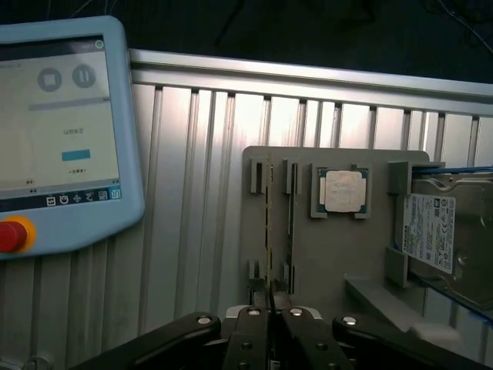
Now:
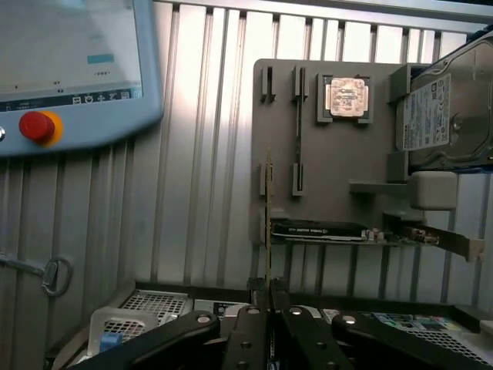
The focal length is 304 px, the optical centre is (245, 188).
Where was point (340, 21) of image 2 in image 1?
[336, 102]
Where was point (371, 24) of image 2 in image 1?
[370, 105]
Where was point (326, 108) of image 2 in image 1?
[321, 203]
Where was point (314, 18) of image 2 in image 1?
[308, 100]
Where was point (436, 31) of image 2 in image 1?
[439, 112]
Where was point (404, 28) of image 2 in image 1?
[406, 109]
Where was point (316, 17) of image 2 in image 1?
[311, 98]
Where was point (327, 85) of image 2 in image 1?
[322, 178]
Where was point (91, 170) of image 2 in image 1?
[70, 265]
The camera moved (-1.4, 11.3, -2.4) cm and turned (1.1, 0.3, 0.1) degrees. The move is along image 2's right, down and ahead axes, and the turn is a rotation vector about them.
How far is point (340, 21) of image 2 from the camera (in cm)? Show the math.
In image 1: (336, 102)
Lens distortion: small
Without the rotation = (336, 102) rotated by (-1.1, -0.3, -0.1) degrees = (334, 108)
Parallax in y = 108 - 21 = 87 px
Pixels from centre = 108 - 188 = -80 px
Depth = (focal length · move down - pixels from centre · move ahead) / parallax = (304 · 11.3 - (-80) · (-2.4)) / 87 = (3435.2 - 192) / 87 = 3243.2 / 87 = 37.3 cm
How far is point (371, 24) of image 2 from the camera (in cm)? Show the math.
In image 1: (370, 105)
Lens distortion: small
Without the rotation = (370, 105) rotated by (-1.1, -0.3, -0.1) degrees = (367, 111)
Parallax in y = 111 - 24 = 87 px
Pixels from centre = 111 - 188 = -77 px
Depth = (focal length · move down - pixels from centre · move ahead) / parallax = (304 · 11.3 - (-77) · (-2.4)) / 87 = (3435.2 - 184.8) / 87 = 3250.4 / 87 = 37.4 cm
